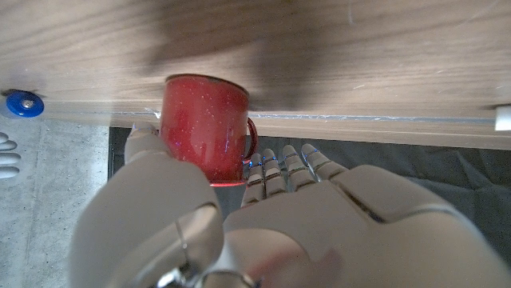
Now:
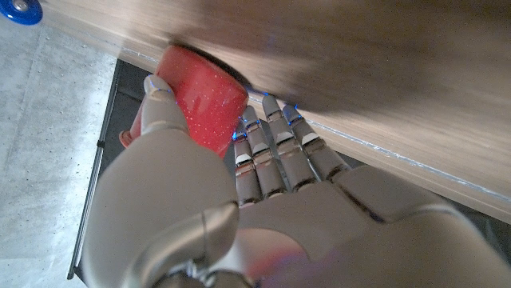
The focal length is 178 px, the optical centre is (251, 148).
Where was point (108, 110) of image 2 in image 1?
[110, 174]
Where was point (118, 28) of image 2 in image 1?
[103, 96]
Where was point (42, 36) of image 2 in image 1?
[43, 129]
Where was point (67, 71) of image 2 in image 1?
[68, 151]
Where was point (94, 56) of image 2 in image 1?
[89, 131]
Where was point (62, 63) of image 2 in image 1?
[63, 146]
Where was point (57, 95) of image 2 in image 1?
[63, 175]
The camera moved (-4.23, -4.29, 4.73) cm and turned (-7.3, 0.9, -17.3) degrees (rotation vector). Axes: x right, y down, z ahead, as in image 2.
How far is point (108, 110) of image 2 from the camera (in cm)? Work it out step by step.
Same point in image 1: (110, 174)
Lens distortion: small
Corrected for the turn = (110, 174) rotated by (7.3, -0.9, 17.3) degrees = (107, 108)
Shift in y = 108 − 110 = -2 px, too small to triangulate
Depth ≈ 72.5 cm
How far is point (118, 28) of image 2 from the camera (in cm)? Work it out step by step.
Same point in image 1: (103, 96)
Lens distortion: small, but non-square pixels can throw off triangulation
Depth ≈ 17.4 cm
